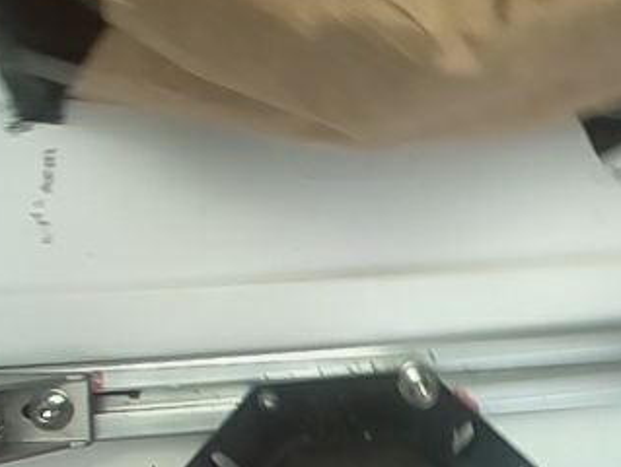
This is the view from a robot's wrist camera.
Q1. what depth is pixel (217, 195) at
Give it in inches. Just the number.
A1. 11.1

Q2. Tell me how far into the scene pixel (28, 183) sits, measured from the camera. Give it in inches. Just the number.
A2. 11.0

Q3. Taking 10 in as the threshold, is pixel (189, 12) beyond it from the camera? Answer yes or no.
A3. no

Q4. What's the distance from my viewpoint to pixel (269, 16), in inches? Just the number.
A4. 5.8

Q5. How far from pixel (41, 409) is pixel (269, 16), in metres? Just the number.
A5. 0.195

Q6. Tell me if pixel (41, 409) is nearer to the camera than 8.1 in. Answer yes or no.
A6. no

